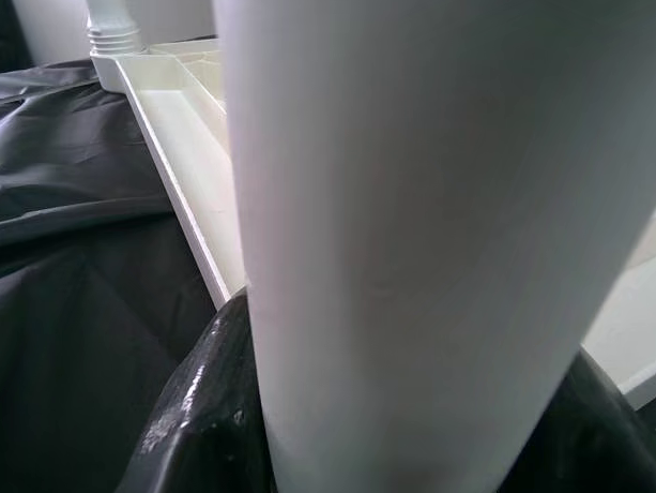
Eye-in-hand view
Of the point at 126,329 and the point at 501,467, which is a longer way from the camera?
point at 126,329
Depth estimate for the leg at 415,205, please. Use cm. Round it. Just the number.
5
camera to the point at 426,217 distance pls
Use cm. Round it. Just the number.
5
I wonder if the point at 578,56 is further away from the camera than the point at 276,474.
no
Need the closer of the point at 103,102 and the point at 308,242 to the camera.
point at 308,242
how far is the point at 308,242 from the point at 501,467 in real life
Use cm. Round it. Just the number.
4
